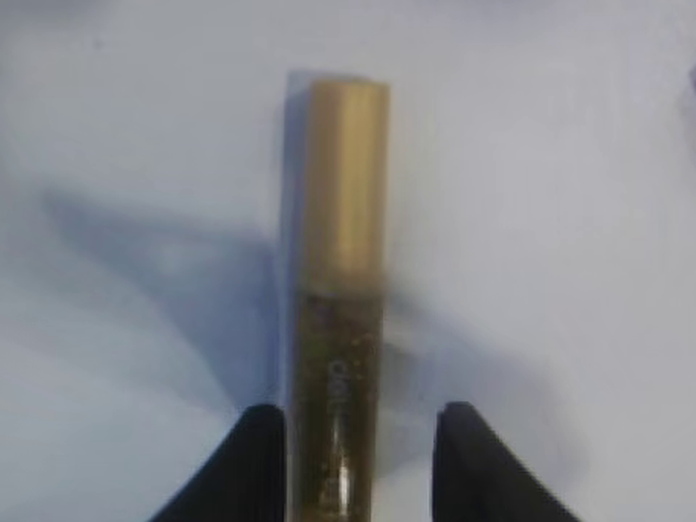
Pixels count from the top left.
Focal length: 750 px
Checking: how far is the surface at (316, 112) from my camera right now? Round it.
4 in

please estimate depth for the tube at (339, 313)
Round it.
4 in

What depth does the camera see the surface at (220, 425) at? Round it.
5 in

